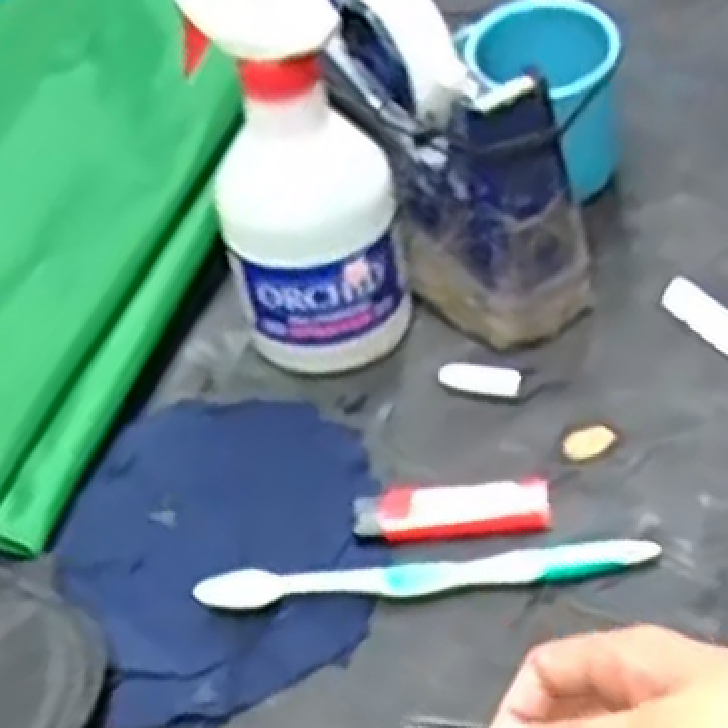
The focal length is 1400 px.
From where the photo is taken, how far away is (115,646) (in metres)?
0.549

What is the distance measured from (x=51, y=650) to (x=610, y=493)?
0.768 feet

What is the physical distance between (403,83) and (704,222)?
172mm

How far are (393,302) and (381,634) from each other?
175 millimetres

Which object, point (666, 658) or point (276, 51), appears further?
point (276, 51)

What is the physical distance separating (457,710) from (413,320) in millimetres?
231

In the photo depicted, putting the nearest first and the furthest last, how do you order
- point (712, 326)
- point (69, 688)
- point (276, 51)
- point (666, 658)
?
point (666, 658), point (69, 688), point (276, 51), point (712, 326)

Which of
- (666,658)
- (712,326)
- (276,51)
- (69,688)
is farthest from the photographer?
(712,326)

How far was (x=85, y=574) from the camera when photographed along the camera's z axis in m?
0.578

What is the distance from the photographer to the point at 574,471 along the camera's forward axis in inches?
23.42

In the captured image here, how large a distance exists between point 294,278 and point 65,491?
0.136 meters

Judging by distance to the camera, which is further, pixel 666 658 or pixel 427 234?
pixel 427 234

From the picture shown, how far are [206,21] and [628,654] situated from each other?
1.044 feet

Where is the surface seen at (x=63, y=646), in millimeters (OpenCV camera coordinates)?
(-117, 110, 546)

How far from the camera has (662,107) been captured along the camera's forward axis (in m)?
0.785

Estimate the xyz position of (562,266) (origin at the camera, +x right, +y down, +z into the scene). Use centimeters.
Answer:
(9.2, -4.5, 65.2)

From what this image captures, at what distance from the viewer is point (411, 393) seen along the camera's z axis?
650mm

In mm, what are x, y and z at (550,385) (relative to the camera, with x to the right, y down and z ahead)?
(85, 10, 638)

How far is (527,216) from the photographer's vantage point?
0.624m

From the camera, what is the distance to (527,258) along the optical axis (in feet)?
2.079

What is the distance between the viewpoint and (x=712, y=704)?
38.5 centimetres

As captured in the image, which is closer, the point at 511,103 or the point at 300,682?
the point at 300,682

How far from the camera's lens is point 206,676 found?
537 mm
